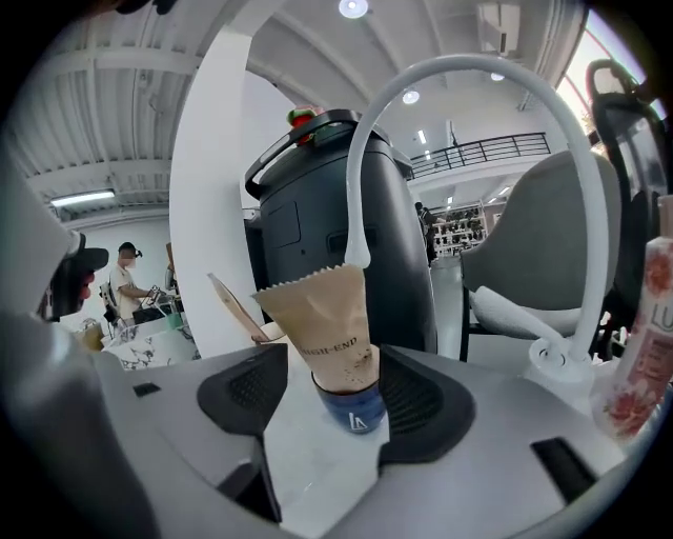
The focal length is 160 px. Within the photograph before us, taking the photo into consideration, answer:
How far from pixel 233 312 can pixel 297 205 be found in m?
0.336

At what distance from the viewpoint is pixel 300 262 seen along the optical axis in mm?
456

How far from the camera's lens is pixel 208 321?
0.387 metres

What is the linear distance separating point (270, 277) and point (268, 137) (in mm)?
1813

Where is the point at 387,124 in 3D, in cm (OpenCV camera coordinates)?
(178.8, -486.3, 418.8)

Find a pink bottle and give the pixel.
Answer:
(635,346)

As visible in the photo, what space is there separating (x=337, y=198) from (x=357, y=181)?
0.225 m

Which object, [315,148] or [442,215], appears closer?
[315,148]

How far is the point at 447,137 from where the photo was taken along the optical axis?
3.624m

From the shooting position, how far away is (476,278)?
329 mm

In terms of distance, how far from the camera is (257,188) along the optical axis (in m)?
0.538

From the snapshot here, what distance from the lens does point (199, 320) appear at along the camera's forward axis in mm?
365

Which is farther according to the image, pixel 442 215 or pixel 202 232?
pixel 442 215

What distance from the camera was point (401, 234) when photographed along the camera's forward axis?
35.2 centimetres

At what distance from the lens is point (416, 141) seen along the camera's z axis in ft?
13.960

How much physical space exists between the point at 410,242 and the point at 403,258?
0.055 m

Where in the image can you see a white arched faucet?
(474, 63)

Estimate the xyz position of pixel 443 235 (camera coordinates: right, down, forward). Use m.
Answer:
(3.711, -1.098, 4.783)

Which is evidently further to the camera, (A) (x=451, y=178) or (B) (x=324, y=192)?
(A) (x=451, y=178)

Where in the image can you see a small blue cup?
(355, 412)

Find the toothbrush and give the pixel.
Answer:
(326, 322)
